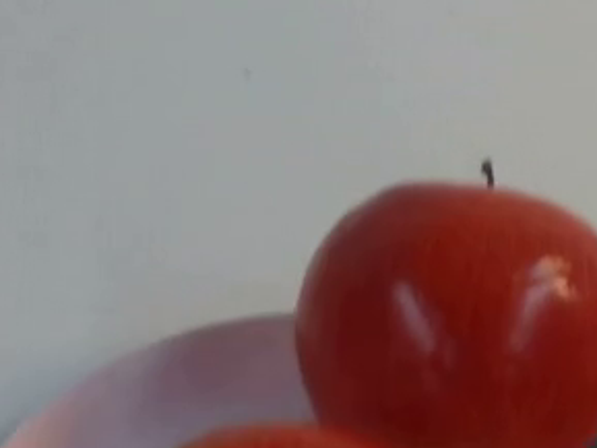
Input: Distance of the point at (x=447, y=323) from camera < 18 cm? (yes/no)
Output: No.
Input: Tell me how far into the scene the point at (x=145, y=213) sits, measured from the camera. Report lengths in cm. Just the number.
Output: 44.0
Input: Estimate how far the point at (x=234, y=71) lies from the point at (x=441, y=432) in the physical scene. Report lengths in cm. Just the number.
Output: 29.7
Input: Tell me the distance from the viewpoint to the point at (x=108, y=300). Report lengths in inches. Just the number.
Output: 15.5
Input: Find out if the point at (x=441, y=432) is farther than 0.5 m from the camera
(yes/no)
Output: No.
